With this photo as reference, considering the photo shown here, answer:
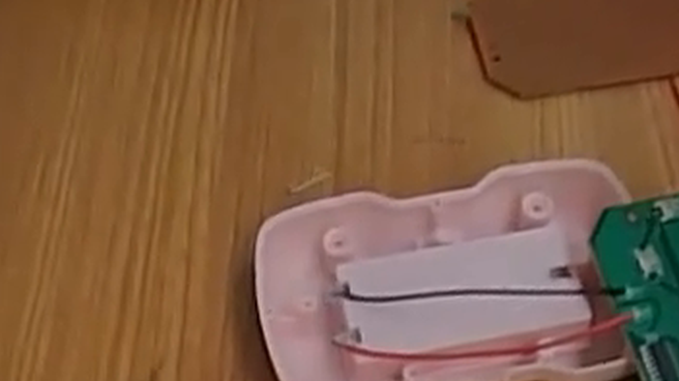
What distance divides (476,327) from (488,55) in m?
0.094

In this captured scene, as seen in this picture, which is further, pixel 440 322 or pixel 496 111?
pixel 496 111

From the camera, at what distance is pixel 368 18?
1.086 ft

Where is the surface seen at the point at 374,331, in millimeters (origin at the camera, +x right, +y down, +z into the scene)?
(8, 31, 256)

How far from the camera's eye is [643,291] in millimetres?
251

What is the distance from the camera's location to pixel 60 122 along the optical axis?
12.36 inches

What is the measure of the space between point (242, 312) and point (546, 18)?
0.121 meters

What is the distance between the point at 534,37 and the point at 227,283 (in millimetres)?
110

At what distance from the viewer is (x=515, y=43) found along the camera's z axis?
31.7 cm

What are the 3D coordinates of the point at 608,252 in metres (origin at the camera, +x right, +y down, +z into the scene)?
(0.059, 0.014, 0.255)

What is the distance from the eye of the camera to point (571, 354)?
0.249 m

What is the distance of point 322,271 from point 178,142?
2.32 inches

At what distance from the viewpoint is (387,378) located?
257 millimetres

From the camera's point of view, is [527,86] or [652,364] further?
[527,86]

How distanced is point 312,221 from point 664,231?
8.0 centimetres

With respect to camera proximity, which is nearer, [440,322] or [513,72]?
[440,322]

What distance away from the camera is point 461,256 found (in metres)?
0.268

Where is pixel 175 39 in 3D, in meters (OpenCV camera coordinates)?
(-0.046, -0.042, 0.328)

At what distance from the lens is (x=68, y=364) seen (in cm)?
26.8

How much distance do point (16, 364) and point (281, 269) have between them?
0.064 meters

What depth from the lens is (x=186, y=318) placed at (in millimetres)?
273
